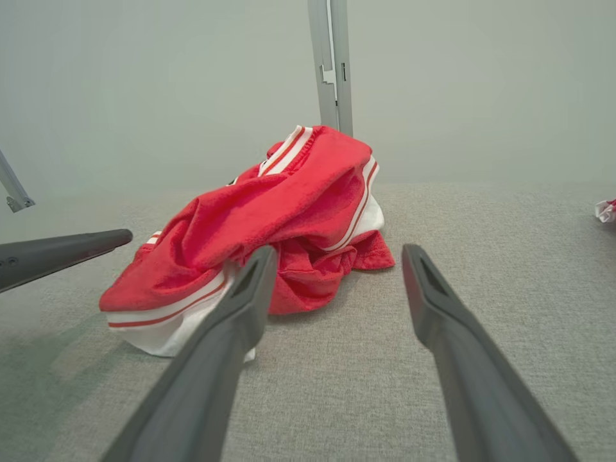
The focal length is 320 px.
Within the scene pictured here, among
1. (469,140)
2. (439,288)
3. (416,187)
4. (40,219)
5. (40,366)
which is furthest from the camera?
(469,140)

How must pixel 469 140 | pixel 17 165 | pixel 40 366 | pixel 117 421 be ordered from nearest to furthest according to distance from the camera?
pixel 117 421
pixel 40 366
pixel 469 140
pixel 17 165

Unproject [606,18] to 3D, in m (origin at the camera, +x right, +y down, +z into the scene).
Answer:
(0.557, -0.400, 0.527)

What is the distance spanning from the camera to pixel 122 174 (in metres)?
0.930

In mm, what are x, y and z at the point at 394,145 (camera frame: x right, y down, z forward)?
(206, -204, 742)

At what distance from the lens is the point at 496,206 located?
14.20 inches

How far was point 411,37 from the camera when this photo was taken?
24.47 inches

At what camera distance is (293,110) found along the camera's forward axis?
0.739 m

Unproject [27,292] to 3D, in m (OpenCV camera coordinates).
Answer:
(-0.288, 0.064, 0.331)

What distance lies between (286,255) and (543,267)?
0.223 m

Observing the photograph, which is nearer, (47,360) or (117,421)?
(117,421)

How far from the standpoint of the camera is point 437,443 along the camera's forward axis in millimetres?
167

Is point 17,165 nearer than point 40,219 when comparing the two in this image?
No

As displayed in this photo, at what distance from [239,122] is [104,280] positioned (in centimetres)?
55.3

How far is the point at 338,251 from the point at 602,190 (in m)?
0.388

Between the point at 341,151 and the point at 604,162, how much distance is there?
755 mm

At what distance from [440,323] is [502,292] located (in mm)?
207

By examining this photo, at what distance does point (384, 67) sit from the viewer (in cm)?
66.0

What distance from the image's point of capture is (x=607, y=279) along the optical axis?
24.0 centimetres

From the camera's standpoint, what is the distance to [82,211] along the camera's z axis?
1.653 feet

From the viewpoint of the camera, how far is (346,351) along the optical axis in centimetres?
21.9

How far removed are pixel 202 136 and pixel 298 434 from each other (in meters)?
0.775

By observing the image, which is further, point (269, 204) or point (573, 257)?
point (573, 257)
